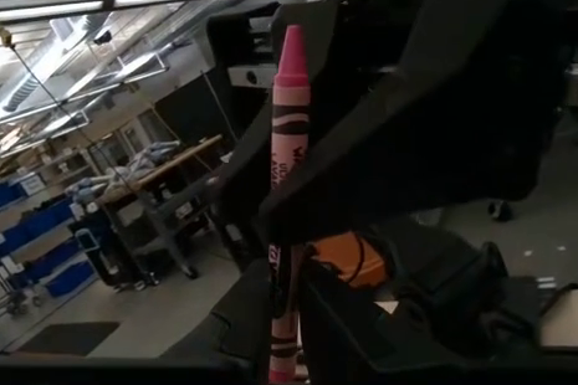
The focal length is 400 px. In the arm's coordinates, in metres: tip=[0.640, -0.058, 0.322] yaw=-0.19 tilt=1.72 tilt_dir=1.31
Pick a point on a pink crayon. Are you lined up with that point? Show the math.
Pink crayon: at (291, 82)
Spot straight below the gripper: (289, 281)
Error right in the picture: about 0.019 m
Error up in the picture: about -0.011 m (as if seen from straight overhead; perspective puts the point's pixel above the landing spot)
Picture right, in the arm's axes = (cos(yaw), sin(yaw)) = (cos(-0.19), sin(-0.19)) = (0.982, -0.189)
Picture up, in the arm's axes = (-sin(yaw), cos(yaw)) = (0.189, 0.982)
Move = error right * picture right + error up * picture up = 0.019 * (0.982, -0.189) + (-0.011) * (0.189, 0.982) = (0.017, -0.014) m
New position = tip + move = (0.640, -0.058) + (0.017, -0.014) = (0.657, -0.072) m
Length of the move = sqrt(0.017^2 + (-0.014)^2) = 0.022 m
Lined up (within 0.02 m)? 0.022 >= 0.02, so no
